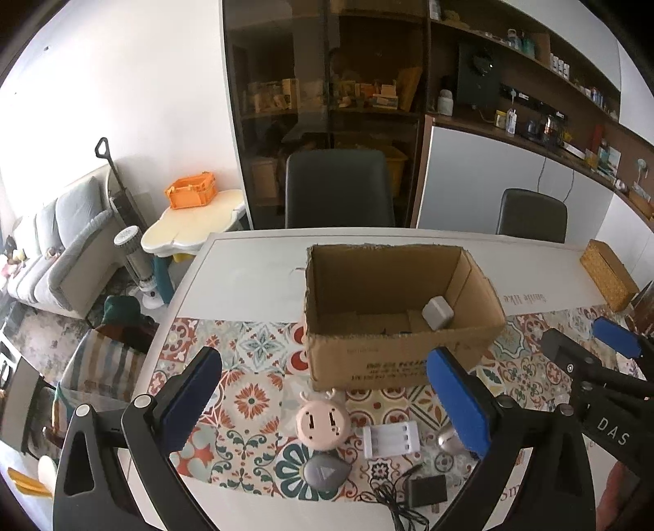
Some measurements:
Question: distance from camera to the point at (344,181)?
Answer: 859 mm.

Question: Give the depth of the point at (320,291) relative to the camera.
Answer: 404 mm.

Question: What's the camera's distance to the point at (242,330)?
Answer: 425 mm.

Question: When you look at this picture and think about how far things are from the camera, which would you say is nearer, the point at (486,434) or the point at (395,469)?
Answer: The point at (486,434).

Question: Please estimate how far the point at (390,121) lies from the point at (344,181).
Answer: 470 mm.

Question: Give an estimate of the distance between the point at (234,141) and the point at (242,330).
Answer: 932 mm.

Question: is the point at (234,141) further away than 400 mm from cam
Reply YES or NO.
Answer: YES.

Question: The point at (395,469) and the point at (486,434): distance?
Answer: 288 mm.

